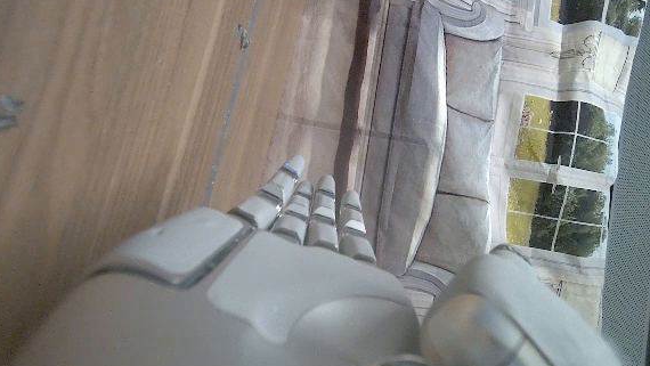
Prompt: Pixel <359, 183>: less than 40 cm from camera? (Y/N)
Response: N

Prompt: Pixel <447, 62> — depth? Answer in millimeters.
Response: 586 mm

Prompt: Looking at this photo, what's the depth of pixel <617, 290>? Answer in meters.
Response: 0.982 m

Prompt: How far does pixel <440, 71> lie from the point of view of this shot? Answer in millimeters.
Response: 575 mm

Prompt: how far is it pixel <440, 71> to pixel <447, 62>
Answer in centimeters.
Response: 3.5 cm

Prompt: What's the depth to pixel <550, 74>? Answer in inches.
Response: 23.5 in

